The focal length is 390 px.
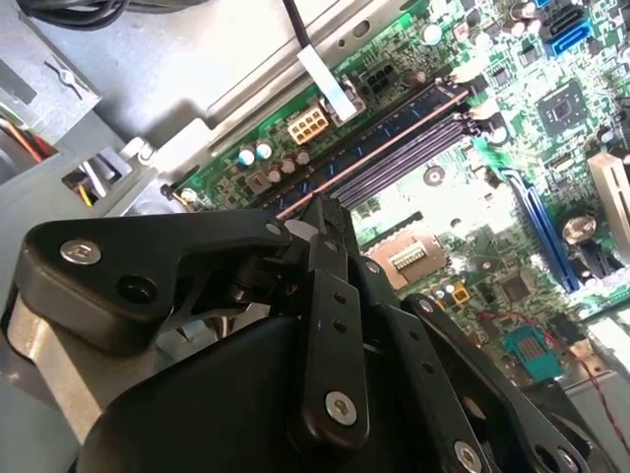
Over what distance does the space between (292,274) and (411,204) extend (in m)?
0.136

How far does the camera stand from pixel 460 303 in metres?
0.264

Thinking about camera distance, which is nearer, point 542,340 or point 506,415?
point 506,415

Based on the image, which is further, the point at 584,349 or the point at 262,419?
the point at 584,349

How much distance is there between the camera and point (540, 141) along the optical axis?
211mm

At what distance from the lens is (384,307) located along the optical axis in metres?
0.100

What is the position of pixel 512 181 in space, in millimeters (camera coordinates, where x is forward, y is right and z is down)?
(207, 106, -29)

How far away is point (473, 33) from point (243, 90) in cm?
11.7

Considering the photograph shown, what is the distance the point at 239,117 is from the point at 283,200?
52mm

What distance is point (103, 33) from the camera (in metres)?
0.193

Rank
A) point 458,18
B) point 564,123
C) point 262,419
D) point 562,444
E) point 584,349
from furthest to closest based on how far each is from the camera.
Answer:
point 584,349
point 564,123
point 458,18
point 562,444
point 262,419

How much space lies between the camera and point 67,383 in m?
0.063

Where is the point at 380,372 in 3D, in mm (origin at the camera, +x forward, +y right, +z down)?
(85, 15, 30)

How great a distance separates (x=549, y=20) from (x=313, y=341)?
190 mm

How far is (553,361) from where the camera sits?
0.254 m

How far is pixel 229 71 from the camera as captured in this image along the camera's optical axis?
204mm

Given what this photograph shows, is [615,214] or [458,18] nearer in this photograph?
[458,18]

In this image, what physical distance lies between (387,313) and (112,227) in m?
0.065

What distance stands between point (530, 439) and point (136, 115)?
0.732ft

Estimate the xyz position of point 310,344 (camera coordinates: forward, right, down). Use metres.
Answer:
(0.073, -0.001, 0.020)

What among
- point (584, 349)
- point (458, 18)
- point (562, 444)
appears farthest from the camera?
point (584, 349)

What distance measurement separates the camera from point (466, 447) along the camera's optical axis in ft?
0.217

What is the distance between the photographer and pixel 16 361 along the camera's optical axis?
7.3cm
